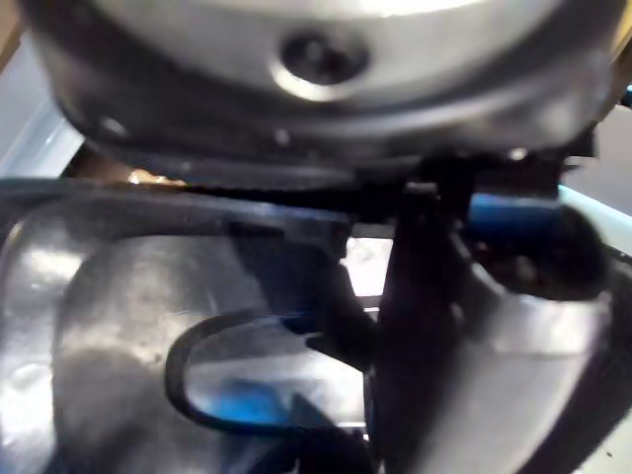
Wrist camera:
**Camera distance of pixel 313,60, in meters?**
0.043

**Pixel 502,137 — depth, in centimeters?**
5.1

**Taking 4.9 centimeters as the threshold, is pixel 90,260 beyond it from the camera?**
yes

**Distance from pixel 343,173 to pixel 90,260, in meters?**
0.091

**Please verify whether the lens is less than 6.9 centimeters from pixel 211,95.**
yes

